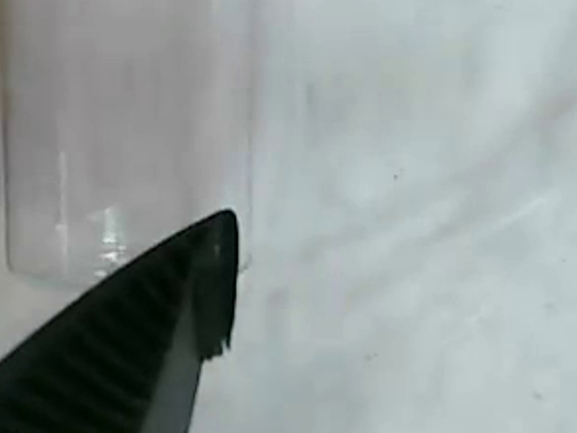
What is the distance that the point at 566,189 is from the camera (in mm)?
179

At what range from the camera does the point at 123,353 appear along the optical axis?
106 millimetres

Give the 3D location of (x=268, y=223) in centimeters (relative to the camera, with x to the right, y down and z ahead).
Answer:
(-0.4, 0.1, 18.0)

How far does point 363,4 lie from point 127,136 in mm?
54

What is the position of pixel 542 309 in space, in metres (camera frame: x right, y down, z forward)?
(0.052, 0.019, 0.186)

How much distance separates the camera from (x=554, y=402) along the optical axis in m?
0.19

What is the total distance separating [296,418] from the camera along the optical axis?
7.36 inches

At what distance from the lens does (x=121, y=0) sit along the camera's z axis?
6.72 inches

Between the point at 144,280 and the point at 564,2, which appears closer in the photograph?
the point at 144,280

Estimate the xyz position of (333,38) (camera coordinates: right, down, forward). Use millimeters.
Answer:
(9, -35, 175)

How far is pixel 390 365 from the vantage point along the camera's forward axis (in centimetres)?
18.6

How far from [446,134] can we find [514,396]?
0.185ft

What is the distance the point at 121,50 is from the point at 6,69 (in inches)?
0.89

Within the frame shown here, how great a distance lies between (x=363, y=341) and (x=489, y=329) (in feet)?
0.09

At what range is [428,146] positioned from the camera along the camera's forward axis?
176 millimetres

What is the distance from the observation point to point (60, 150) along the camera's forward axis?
0.18 metres

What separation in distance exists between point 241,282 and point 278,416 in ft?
0.09

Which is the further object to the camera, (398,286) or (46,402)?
(398,286)

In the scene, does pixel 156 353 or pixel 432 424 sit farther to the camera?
pixel 432 424

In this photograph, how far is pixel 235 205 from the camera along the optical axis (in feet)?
0.59

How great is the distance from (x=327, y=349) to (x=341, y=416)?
0.01 m
